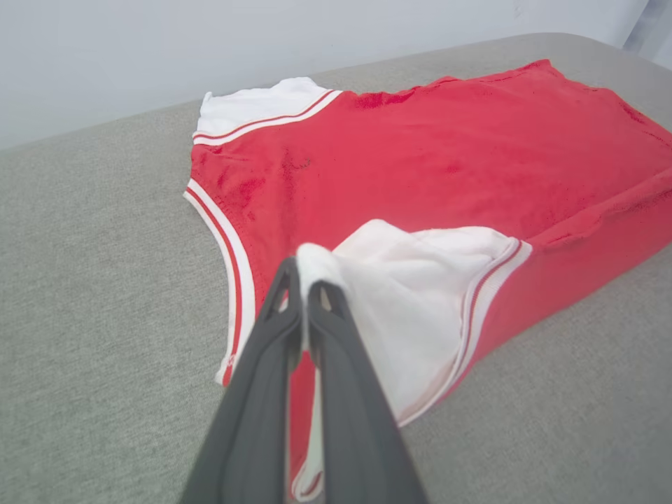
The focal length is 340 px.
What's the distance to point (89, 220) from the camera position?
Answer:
around 254mm
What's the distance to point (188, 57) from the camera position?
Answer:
around 508mm
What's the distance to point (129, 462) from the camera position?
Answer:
around 162mm
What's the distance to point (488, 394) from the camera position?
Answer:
around 195mm
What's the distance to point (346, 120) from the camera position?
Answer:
around 339mm
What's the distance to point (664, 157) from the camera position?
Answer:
around 319mm
